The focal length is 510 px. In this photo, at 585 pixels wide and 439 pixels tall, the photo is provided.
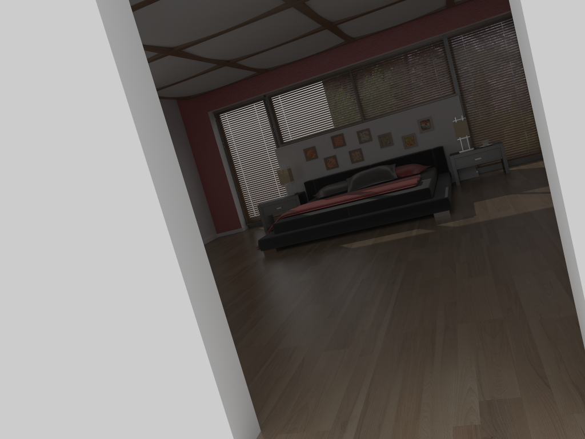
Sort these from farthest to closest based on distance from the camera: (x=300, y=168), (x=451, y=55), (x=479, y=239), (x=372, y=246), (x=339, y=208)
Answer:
1. (x=300, y=168)
2. (x=451, y=55)
3. (x=339, y=208)
4. (x=372, y=246)
5. (x=479, y=239)

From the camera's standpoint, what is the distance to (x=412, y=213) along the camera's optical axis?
5297 mm

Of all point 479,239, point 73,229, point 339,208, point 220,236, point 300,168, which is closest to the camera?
point 73,229

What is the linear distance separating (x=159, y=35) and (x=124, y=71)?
300 centimetres

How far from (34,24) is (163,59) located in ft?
12.7

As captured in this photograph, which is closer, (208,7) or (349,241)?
(208,7)

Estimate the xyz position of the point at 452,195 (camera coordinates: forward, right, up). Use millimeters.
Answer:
(6375, 2009, 306)

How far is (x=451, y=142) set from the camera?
7.36m

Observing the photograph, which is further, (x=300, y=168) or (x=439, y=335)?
(x=300, y=168)

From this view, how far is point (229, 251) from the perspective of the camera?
22.8 ft

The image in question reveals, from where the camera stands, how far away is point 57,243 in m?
1.89

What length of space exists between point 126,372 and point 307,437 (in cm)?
72

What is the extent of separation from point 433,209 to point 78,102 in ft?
13.5

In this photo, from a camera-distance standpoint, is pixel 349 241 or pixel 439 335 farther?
pixel 349 241

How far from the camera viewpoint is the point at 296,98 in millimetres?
8190

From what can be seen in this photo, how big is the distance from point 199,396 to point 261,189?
6.97 m

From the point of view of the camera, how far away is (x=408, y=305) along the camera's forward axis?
2.96 m

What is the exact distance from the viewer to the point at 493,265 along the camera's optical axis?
324cm

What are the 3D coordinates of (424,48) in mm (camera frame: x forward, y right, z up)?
(7475, 1951, 2516)

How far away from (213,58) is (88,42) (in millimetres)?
4521

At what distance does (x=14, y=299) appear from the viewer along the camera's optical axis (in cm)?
201

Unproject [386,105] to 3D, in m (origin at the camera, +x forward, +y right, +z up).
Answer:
(7.80, 1.45, 1.75)

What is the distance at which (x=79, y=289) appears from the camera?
190 centimetres
